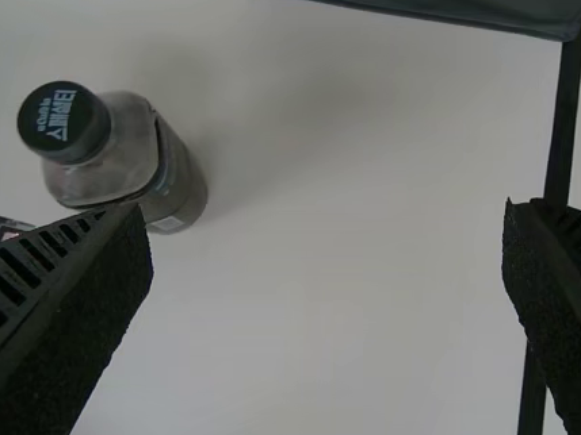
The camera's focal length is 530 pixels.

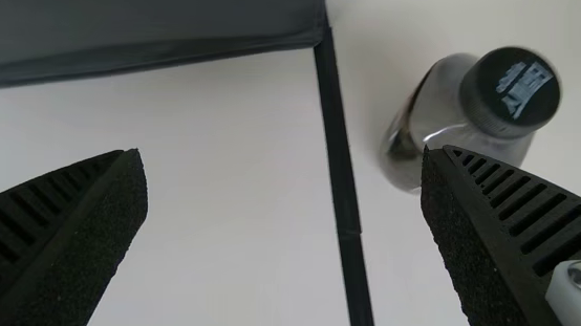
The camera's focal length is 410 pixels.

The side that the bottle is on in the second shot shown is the right.
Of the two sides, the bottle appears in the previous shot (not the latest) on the left.
